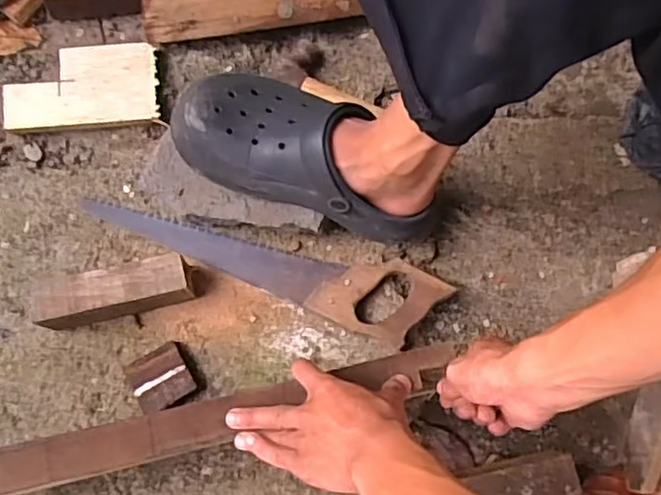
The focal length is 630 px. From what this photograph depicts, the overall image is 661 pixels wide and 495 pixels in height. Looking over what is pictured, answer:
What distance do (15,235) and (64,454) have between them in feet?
0.942

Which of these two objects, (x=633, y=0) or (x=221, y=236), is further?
(x=221, y=236)

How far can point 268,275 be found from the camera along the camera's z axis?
69.0 centimetres

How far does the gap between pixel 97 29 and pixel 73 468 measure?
1.707ft

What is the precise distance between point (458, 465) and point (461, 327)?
0.496ft

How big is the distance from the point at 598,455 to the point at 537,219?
272mm

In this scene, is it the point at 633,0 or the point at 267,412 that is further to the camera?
the point at 267,412

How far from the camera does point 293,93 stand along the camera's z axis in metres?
0.625

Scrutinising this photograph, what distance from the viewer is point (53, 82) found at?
74.2 cm

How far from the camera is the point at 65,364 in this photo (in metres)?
0.675

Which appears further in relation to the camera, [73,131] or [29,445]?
[73,131]

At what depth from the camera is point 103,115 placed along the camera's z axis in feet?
2.426

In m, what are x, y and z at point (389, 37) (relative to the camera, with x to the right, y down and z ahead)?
(0.045, -0.160, 0.481)

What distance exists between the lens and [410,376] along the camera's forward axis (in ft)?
1.858

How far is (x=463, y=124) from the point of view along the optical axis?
1.609 feet

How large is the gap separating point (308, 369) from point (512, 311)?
306 mm

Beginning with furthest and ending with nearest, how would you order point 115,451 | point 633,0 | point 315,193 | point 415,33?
point 315,193
point 115,451
point 415,33
point 633,0

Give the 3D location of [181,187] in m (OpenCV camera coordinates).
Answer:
(-0.154, -0.062, 0.651)

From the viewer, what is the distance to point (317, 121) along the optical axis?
599mm

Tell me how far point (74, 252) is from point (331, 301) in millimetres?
295

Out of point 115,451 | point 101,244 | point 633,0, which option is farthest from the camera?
point 101,244

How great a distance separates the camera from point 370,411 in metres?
0.461

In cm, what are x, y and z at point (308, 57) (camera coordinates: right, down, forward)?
(-2.7, -23.4, 77.6)
